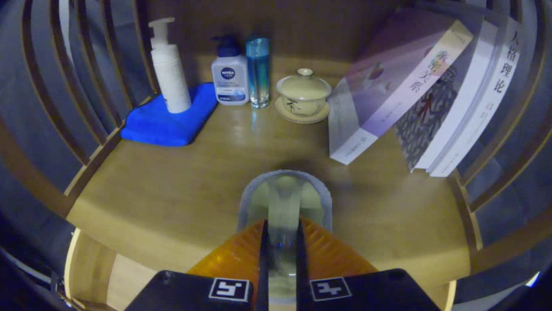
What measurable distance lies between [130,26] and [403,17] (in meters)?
0.436

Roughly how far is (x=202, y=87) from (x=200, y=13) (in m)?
0.156

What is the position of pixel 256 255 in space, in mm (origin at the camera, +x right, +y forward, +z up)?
(-10, 105, -61)

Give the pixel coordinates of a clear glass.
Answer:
(284, 200)

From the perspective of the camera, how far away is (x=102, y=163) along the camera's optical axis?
0.265m

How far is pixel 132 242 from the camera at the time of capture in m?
0.189

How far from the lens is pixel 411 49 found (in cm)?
17.1

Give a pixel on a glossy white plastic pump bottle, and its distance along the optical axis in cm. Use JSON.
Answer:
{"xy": [169, 71], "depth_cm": 28.2}

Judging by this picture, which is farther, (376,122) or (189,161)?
(189,161)

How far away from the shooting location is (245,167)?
27.3cm

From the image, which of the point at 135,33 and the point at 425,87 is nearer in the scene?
the point at 425,87

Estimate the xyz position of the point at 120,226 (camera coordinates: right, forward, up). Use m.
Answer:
(-0.184, 0.201, -0.101)

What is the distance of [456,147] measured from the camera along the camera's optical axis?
0.207 meters

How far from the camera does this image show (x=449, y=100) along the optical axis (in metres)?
0.177

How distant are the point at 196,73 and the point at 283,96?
18.4 cm

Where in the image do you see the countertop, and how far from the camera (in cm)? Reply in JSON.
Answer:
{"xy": [169, 192], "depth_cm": 24.2}

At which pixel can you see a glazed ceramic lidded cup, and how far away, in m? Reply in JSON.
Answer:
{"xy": [303, 95], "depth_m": 0.289}

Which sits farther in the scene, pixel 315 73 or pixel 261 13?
pixel 315 73

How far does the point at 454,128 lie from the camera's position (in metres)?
0.193

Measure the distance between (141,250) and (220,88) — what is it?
0.296 m

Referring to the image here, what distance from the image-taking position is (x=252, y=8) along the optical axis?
0.838 feet
